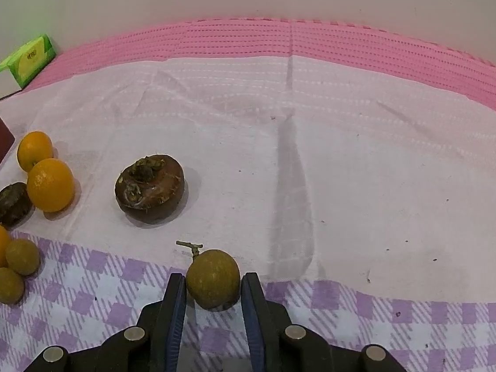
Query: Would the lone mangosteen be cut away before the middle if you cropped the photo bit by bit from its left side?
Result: Yes
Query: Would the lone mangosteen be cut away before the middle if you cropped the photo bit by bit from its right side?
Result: No
